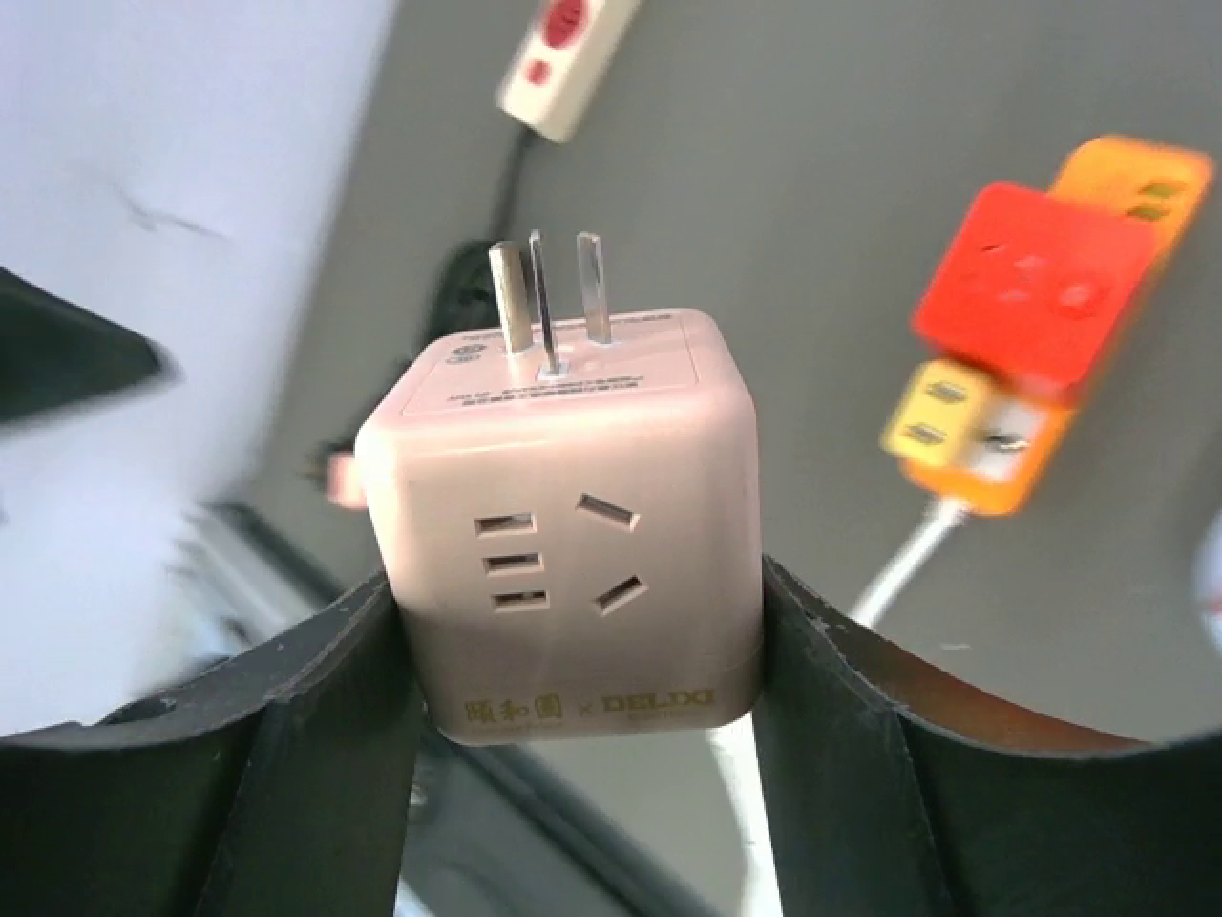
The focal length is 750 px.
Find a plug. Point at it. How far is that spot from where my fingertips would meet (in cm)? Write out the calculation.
Where the fingertips would meet: at (592, 566), depth ≈ 14.9 cm
Plug: at (562, 469), depth ≈ 10.0 cm
Forward = object depth - fingertip depth = 10.0 - 14.9 = -4.9 cm
Right of the fingertips ≈ -0.3 cm
Down from the fingertips ≈ -2.0 cm
Total distance = √(forward² + right² + down²) = √((-4.9)² + (-0.3)² + (-2.0)²) = 5.3 cm
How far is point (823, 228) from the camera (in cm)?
40.0
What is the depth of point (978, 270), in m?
0.268
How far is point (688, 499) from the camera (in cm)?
10.2
